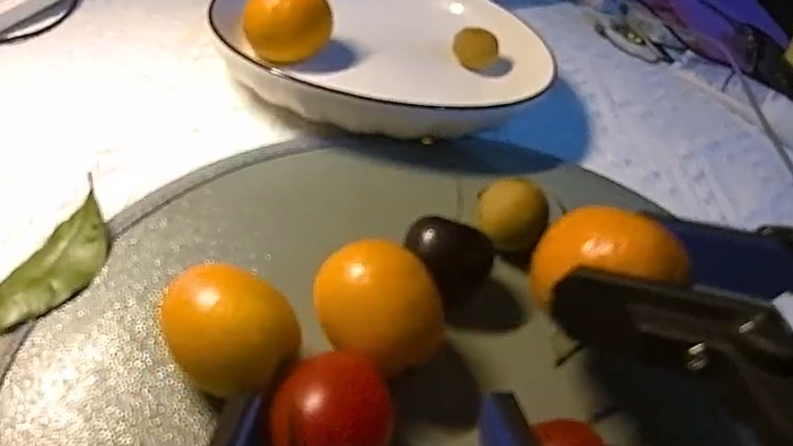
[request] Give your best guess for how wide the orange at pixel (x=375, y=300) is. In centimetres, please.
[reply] I'd put it at 3 cm.
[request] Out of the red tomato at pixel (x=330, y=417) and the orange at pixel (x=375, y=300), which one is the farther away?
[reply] The orange is the farther one.
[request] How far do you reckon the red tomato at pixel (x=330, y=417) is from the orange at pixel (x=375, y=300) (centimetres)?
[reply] Roughly 3 cm.
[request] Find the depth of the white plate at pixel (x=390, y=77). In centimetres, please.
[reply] It's about 26 cm away.
